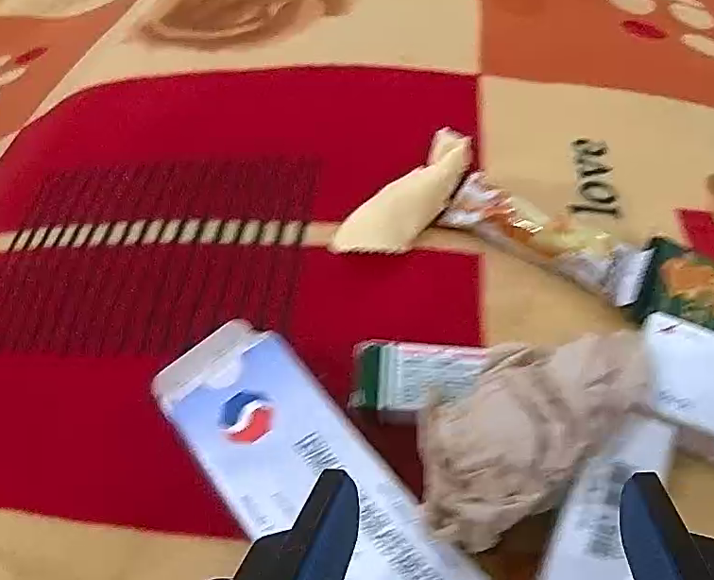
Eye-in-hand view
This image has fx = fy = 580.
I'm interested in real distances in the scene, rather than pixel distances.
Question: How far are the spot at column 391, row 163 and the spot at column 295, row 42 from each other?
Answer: around 12.9 cm

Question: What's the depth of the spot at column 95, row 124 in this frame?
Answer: around 30.6 cm

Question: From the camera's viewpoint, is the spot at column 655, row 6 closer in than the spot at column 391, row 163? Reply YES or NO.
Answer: NO

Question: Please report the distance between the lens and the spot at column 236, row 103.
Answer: around 30.5 cm

